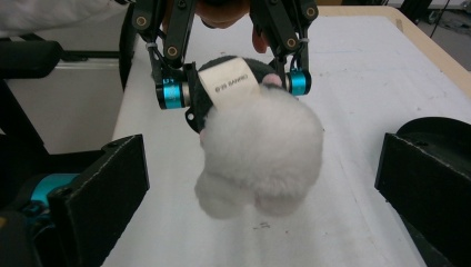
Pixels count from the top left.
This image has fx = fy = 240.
Could you estimate how far the plush toy is from the camera?
Approximately 3.1 inches
How wide should I open the fingers to get around the paper tag?
Approximately 0.7 inches
